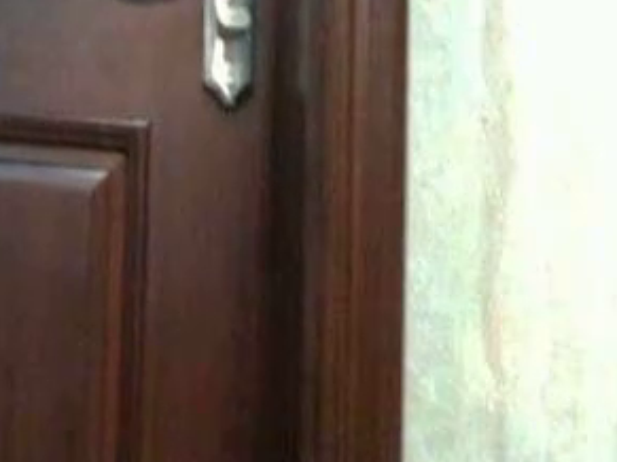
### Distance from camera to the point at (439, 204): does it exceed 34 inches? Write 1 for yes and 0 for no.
0

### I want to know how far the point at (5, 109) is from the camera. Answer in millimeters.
571 millimeters.

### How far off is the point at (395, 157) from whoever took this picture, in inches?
21 inches.

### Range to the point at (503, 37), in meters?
0.61 meters.

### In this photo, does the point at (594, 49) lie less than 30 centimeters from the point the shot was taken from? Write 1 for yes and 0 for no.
0

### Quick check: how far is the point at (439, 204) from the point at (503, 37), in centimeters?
12 centimeters.

